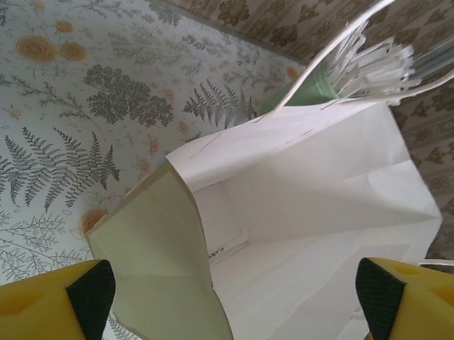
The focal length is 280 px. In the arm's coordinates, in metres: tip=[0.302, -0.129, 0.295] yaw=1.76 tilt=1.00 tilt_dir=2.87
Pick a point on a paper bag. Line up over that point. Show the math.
Paper bag: at (305, 190)
Where the gripper would land: (94, 283)
Offset right in the image ≈ 0.191 m
Offset up in the image ≈ 0.099 m
Image right, in the arm's axes = (cos(yaw), sin(yaw)) = (cos(1.76), sin(1.76)) = (-0.188, 0.982)
Image up, in the arm's axes = (-sin(yaw), cos(yaw)) = (-0.982, -0.188)
Move = offset right × image right + offset up × image up = 0.191 × (-0.188, 0.982) + 0.099 × (-0.982, -0.188) = (-0.133, 0.169) m
New position = tip + move = (0.302, -0.129) + (-0.133, 0.169) = (0.169, 0.040) m
Distance to move = √((-0.133)² + 0.169²) = 0.215 m
Lined up to begin with (within 0.02 m)? 0.215 ≥ 0.02, so no
